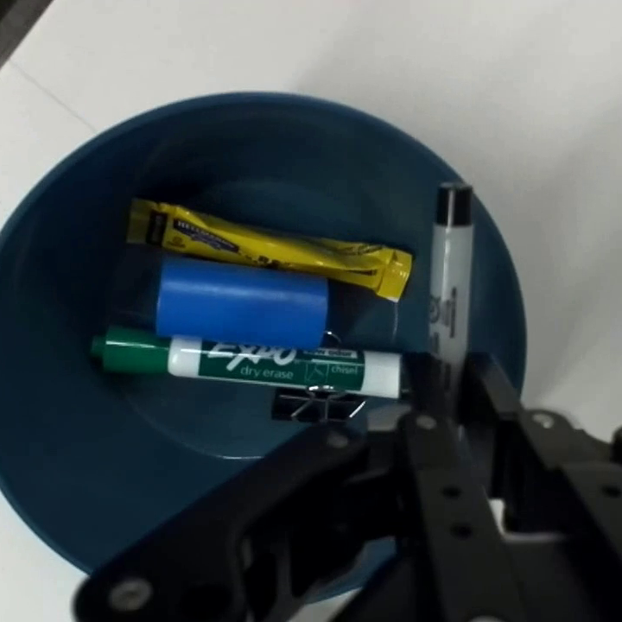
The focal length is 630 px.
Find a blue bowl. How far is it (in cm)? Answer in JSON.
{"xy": [109, 447], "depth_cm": 23.6}
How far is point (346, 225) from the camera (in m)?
0.248
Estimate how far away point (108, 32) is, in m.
0.221
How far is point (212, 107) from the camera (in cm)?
17.3
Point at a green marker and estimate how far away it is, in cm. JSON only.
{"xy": [339, 370], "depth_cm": 24.5}
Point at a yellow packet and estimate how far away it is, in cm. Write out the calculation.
Location: (170, 227)
Edges: (129, 216), (408, 277)
Size in the image = √((408 − 129)² + (277 − 216)²) = 286 px
Real size ≈ 10.5 cm
Distance = focal length × real size ÷ size in the image = 630 × 10.5 ÷ 286 = 23.1 cm
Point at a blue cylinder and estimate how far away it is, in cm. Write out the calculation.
Location: (224, 303)
Edges: (159, 294), (327, 315)
Size in the image = √((327 − 159)² + (315 − 294)²) = 169 px
Real size ≈ 6.0 cm
Distance = focal length × real size ÷ size in the image = 630 × 6.0 ÷ 169 = 22.4 cm
